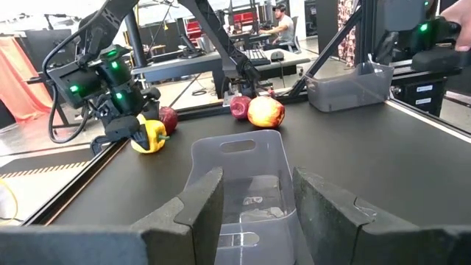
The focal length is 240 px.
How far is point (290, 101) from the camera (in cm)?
74.9
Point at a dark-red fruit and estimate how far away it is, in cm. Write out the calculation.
Pixel: (241, 101)
Edge pixels: (237, 117), (241, 96)
Size in pixels = √((241 − 237)² + (117 − 96)²) = 21 px
Real size ≈ 6.1 cm
Depth = focal length × real size ÷ size in pixels = 240 × 6.1 ÷ 21 = 69.7 cm
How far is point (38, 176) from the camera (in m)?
2.466
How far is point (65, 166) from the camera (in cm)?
258.2
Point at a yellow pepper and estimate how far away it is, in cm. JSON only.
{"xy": [157, 136], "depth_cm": 56.8}
